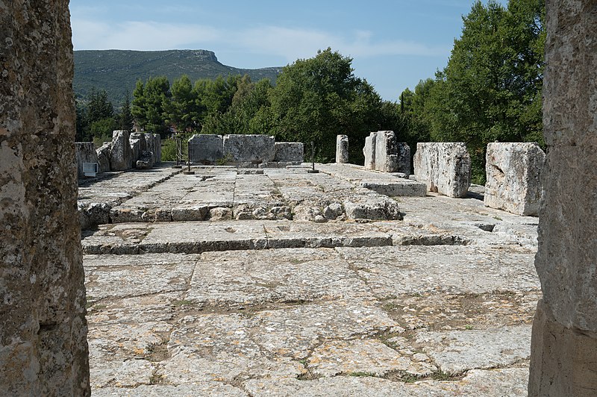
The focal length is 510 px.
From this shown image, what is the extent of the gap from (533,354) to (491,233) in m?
4.97

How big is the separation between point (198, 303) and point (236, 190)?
21.5 ft

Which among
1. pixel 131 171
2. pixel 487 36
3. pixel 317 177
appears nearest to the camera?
pixel 317 177

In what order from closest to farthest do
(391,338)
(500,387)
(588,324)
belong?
(588,324) → (500,387) → (391,338)

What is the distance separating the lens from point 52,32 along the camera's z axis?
1759mm

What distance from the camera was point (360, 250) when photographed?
20.1 ft

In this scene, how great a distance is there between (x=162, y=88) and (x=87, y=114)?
62.9ft

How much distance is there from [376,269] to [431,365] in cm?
226

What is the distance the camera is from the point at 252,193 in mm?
9891

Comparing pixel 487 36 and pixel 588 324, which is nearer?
pixel 588 324

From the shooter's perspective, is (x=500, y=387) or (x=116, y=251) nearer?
(x=500, y=387)

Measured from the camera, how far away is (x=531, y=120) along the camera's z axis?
964 inches

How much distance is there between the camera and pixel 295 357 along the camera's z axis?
3158 mm

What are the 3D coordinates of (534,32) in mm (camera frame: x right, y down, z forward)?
(12246, -8609, 26484)

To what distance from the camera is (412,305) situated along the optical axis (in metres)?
4.17

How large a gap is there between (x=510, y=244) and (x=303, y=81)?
1324 inches

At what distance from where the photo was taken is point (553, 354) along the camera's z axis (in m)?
2.10

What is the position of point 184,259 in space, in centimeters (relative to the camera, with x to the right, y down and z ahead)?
(-128, 68, 575)

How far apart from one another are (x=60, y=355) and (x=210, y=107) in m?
69.9

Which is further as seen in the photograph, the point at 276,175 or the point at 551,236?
the point at 276,175

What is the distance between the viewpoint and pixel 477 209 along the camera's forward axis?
31.2 ft

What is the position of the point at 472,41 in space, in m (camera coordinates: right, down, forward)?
(9.88, -8.91, 28.97)

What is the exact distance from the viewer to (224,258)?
18.9 ft
